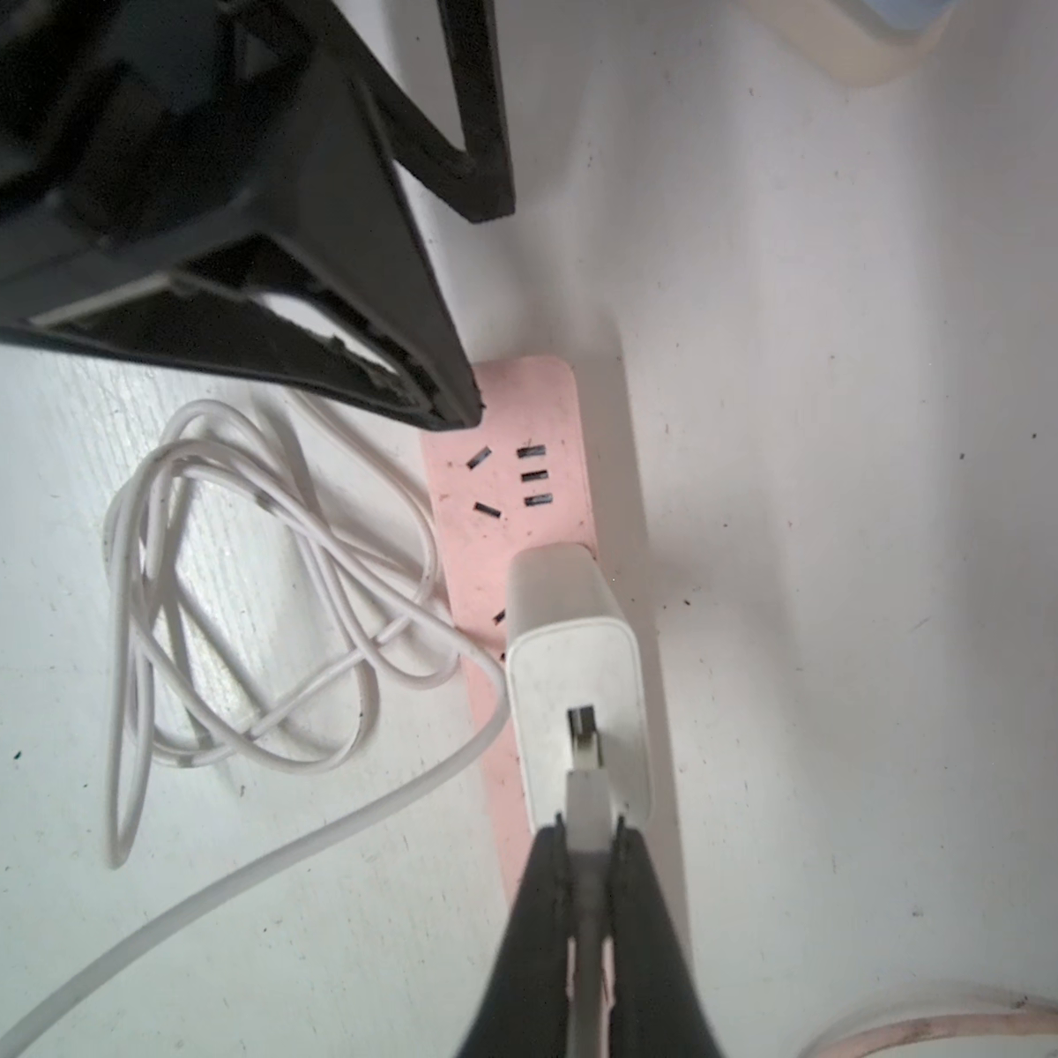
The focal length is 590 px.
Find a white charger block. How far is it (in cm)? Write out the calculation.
Pixel: (570, 663)
Edges: (509, 695), (643, 681)
Apparent span = √((643 - 509)² + (695 - 681)²) = 135 px
Physical span ≈ 2.6 cm
Depth = focal length × physical span / apparent span = 590 × 2.6 / 135 = 11.4 cm
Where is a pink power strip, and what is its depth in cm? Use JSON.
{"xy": [505, 472], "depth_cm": 16.3}
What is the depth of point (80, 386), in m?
0.17
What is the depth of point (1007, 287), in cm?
20.2
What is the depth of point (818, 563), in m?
0.21
